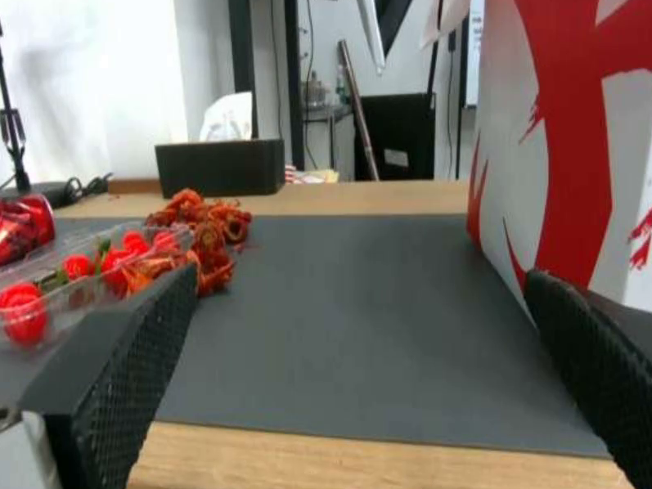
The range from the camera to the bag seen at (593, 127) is 21 centimetres.
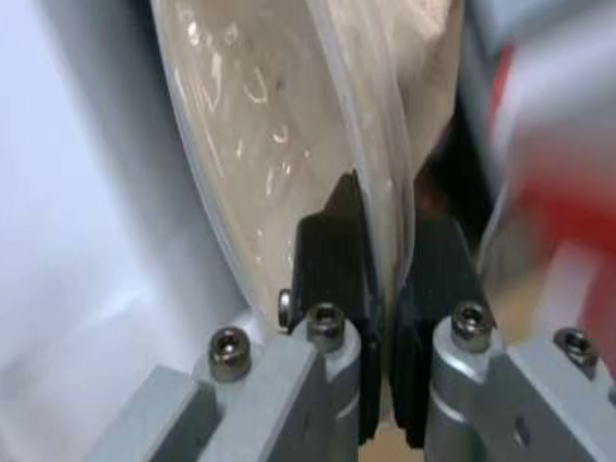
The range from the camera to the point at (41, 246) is 83 centimetres.
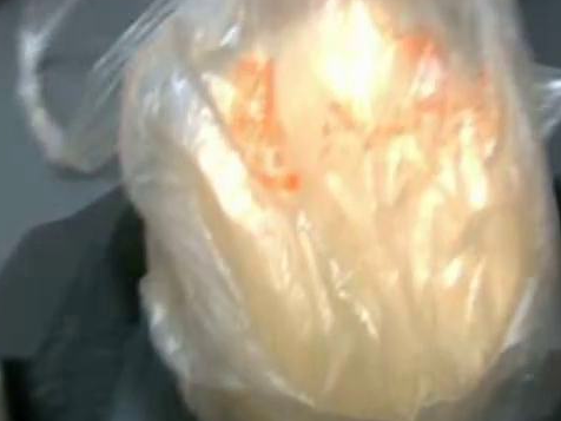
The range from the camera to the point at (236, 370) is 9 centimetres.
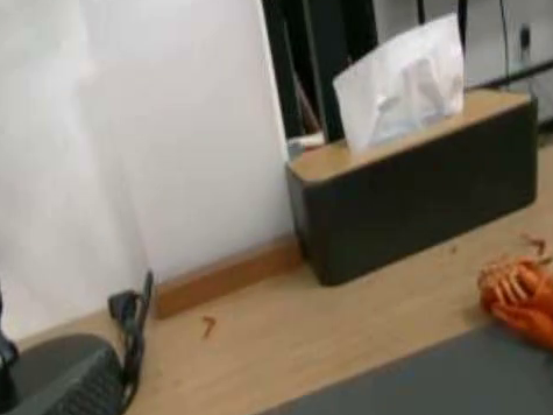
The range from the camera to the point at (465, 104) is 57 centimetres.
